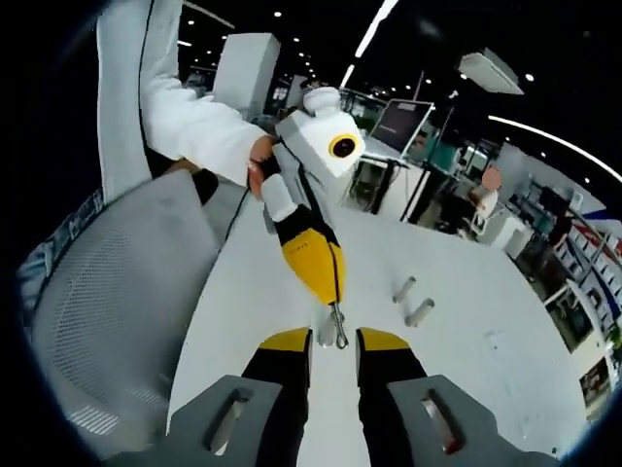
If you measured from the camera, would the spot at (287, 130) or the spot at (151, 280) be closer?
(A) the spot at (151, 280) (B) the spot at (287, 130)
B
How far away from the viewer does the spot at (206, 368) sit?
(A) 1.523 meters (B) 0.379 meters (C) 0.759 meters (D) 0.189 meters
D
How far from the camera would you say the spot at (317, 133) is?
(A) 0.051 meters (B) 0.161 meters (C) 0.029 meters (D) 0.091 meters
B
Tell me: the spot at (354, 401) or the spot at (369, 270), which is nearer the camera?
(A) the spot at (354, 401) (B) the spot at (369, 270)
A
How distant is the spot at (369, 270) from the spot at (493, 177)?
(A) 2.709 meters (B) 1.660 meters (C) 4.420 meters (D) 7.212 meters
A
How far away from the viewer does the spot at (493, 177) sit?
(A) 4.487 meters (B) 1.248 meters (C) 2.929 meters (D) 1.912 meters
D
